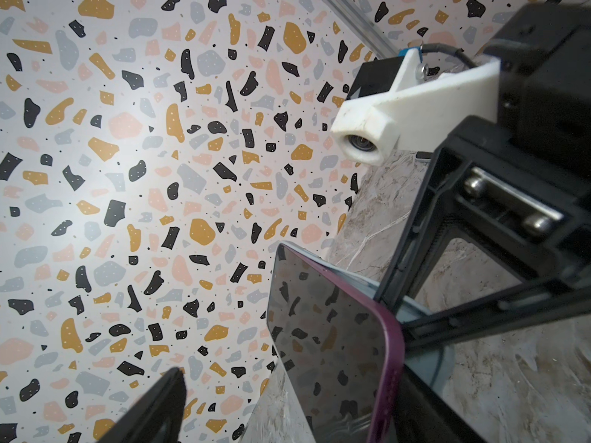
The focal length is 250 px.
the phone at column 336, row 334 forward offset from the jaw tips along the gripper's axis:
2 centimeters
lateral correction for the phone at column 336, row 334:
right 2 centimeters
